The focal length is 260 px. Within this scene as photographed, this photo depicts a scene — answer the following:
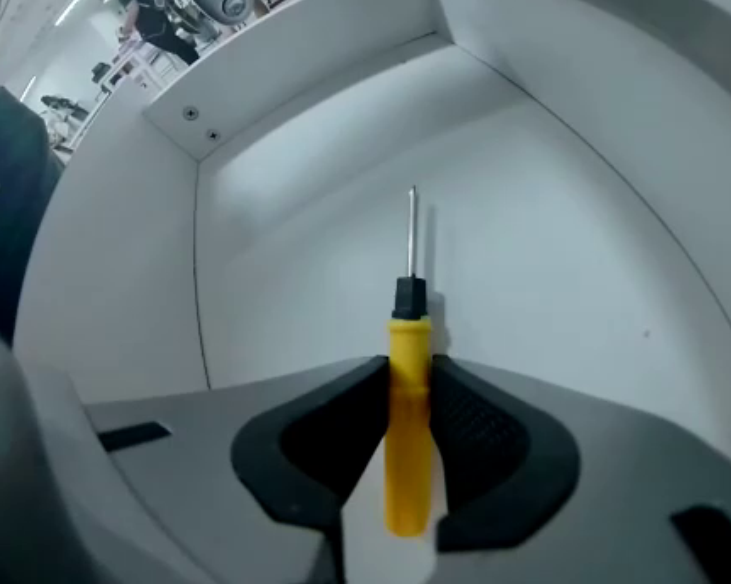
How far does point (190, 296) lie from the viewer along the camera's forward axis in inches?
7.46

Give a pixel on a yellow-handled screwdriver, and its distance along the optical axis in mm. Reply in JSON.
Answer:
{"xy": [409, 389], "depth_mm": 108}

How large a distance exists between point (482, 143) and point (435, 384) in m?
0.140

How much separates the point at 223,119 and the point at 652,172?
13.62 inches

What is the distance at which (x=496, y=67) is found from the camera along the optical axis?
0.130 m

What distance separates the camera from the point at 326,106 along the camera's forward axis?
0.638ft

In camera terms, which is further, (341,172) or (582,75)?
(341,172)

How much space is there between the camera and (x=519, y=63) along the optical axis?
0.106 meters

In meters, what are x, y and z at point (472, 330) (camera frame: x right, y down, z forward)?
(0.048, 0.019, 0.112)

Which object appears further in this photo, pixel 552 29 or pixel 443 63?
pixel 443 63

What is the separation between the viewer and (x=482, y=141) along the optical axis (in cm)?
12.9

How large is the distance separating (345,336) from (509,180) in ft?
0.410

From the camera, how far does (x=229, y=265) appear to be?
0.186 m

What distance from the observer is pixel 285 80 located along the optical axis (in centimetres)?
19.7

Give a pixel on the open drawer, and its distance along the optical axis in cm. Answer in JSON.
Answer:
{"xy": [553, 263], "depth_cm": 10.1}

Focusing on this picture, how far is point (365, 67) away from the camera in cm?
19.2

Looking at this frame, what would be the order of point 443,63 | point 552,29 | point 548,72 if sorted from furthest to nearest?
point 443,63
point 548,72
point 552,29

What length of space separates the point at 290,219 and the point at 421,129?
4.37 inches

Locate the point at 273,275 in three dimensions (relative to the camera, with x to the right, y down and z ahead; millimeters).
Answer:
(-59, -9, 167)
